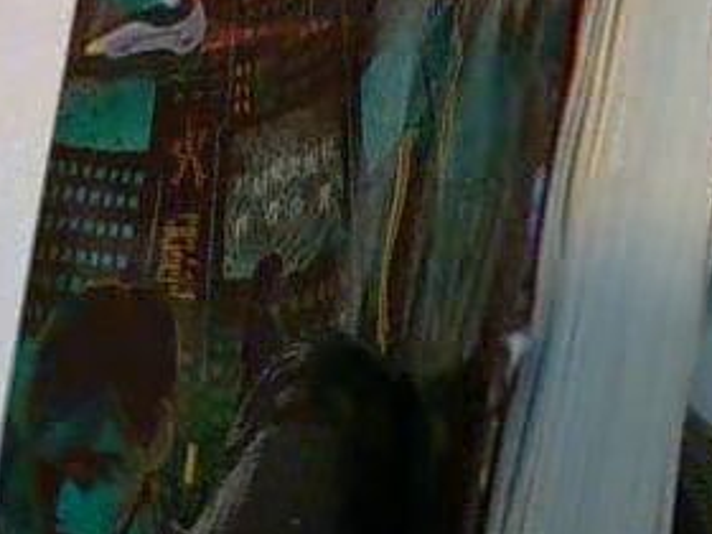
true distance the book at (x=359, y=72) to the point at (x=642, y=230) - 0.076 metres
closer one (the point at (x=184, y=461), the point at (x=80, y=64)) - The point at (x=184, y=461)
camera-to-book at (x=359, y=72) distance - 0.141 metres
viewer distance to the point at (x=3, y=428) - 0.147 metres
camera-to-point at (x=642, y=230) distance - 0.072 metres
